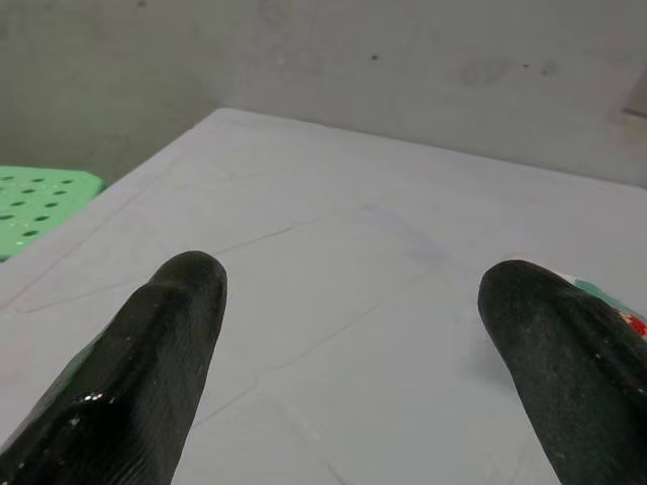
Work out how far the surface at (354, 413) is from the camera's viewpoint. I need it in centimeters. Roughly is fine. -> 20 centimeters
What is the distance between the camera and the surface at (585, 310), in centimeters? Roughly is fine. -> 7 centimeters
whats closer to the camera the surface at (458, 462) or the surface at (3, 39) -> the surface at (458, 462)
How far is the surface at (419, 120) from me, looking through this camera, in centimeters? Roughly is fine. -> 86 centimeters
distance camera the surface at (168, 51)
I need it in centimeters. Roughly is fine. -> 84 centimeters
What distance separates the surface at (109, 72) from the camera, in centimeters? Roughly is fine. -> 85 centimeters
